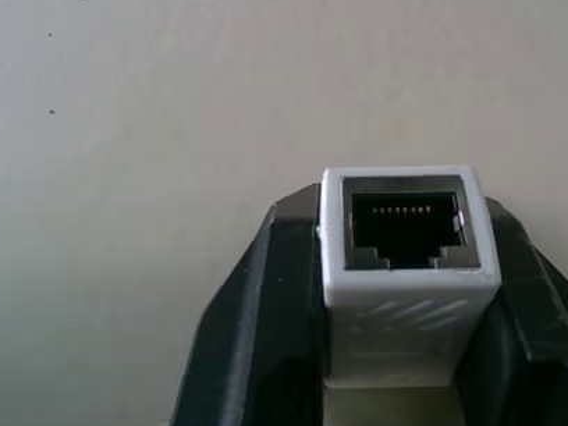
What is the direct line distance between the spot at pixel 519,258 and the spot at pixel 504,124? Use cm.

5.5 cm

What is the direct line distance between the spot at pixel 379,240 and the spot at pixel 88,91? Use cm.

8.8 cm

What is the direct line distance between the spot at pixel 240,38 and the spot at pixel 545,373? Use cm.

10.7 cm

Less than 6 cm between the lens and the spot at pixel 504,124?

no

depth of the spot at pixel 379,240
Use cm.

7.6 cm

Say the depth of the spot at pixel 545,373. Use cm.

5.7 cm

